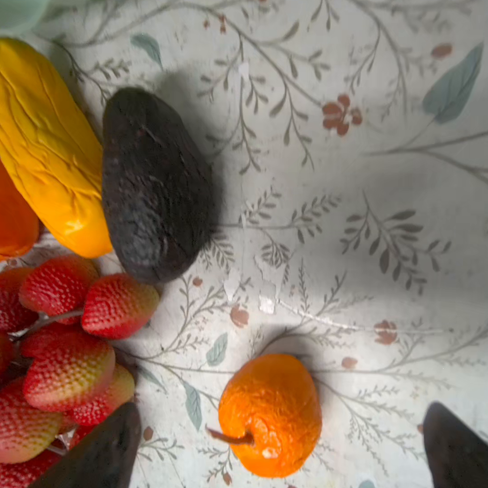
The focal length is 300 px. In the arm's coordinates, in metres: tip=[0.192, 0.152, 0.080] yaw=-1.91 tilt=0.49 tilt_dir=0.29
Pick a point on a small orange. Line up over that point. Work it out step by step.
Small orange: at (269, 412)
Where the gripper would land: (321, 336)
Offset right in the picture: about -0.017 m
Offset up in the picture: about -0.021 m
Picture right, in the arm's axes = (cos(yaw), sin(yaw)) = (cos(-1.91), sin(-1.91)) = (-0.333, -0.943)
Picture up, in the arm's axes = (-sin(yaw), cos(yaw)) = (0.943, -0.333)
Move = offset right * picture right + offset up * picture up = -0.017 * (-0.333, -0.943) + (-0.021) * (0.943, -0.333) = (-0.014, 0.023) m
Target = tip + move = (0.192, 0.152) + (-0.014, 0.023) = (0.178, 0.175) m
Distance to move = sqrt((-0.014)^2 + 0.023^2) = 0.027 m
Lined up already (within 0.02 m)? 0.027 >= 0.02, so no
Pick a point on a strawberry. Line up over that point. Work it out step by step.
Strawberry: at (120, 302)
Where the gripper would land: (321, 336)
Offset right in the picture: about -0.103 m
Offset up in the picture: about 0.019 m
Picture right, in the arm's axes = (cos(yaw), sin(yaw)) = (cos(-1.91), sin(-1.91)) = (-0.333, -0.943)
Picture up, in the arm's axes = (-sin(yaw), cos(yaw)) = (0.943, -0.333)
Move = offset right * picture right + offset up * picture up = -0.103 * (-0.333, -0.943) + 0.019 * (0.943, -0.333) = (0.052, 0.091) m
Target = tip + move = (0.192, 0.152) + (0.052, 0.091) = (0.244, 0.243) m
Distance to move = sqrt(0.052^2 + 0.091^2) = 0.105 m
Lined up already (within 0.02 m)? 0.105 >= 0.02, so no
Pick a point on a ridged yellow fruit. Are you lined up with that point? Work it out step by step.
Ridged yellow fruit: at (31, 116)
Where the gripper would land: (321, 336)
Offset right in the picture: about -0.148 m
Offset up in the picture: about 0.112 m
Picture right, in the arm's axes = (cos(yaw), sin(yaw)) = (cos(-1.91), sin(-1.91)) = (-0.333, -0.943)
Picture up, in the arm's axes = (-sin(yaw), cos(yaw)) = (0.943, -0.333)
Move = offset right * picture right + offset up * picture up = -0.148 * (-0.333, -0.943) + 0.112 * (0.943, -0.333) = (0.155, 0.102) m
Target = tip + move = (0.192, 0.152) + (0.155, 0.102) = (0.347, 0.254) m
Distance to move = sqrt(0.155^2 + 0.102^2) = 0.186 m
Lined up (within 0.02 m)? 0.186 >= 0.02, so no
